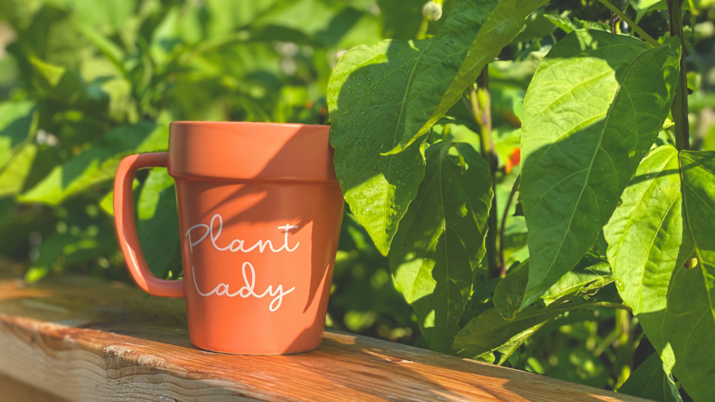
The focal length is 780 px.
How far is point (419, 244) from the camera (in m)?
0.413
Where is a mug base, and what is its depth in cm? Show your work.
Location: (256, 353)
Edge pixels: (191, 343), (318, 347)
Size in pixels = sqrt((318 - 191)**2 + (347 - 343)**2) = 127 px
True size ~ 6.5 cm
Distance = focal length * true size / size in pixels = 780 * 6.5 / 127 = 39.9 cm
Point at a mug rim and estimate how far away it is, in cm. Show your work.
Location: (240, 123)
Edge pixels: (170, 123), (329, 124)
Size in pixels = sqrt((329 - 170)**2 + (124 - 123)**2) = 159 px
True size ~ 7.8 cm
Distance = focal length * true size / size in pixels = 780 * 7.8 / 159 = 38.3 cm
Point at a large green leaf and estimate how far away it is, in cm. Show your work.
Location: (587, 142)
Edge pixels: (525, 305), (625, 36)
Size in pixels = sqrt((625 - 525)**2 + (305 - 36)**2) = 287 px
True size ~ 12.3 cm
Distance = focal length * true size / size in pixels = 780 * 12.3 / 287 = 33.4 cm
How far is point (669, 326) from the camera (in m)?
0.343
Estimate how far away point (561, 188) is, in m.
0.329
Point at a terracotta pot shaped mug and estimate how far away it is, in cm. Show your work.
Location: (245, 233)
Edge pixels: (221, 123), (271, 353)
Size in pixels = sqrt((271 - 221)**2 + (353 - 123)**2) = 235 px
True size ~ 11.9 cm
Distance = focal length * true size / size in pixels = 780 * 11.9 / 235 = 39.5 cm
